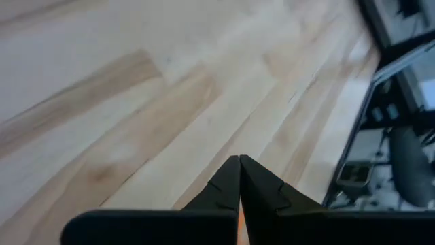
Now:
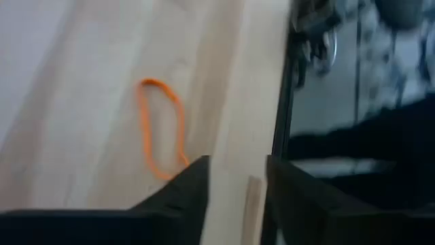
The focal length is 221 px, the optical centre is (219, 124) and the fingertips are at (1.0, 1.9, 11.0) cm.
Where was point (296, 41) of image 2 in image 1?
[335, 189]
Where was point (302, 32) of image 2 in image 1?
[341, 185]
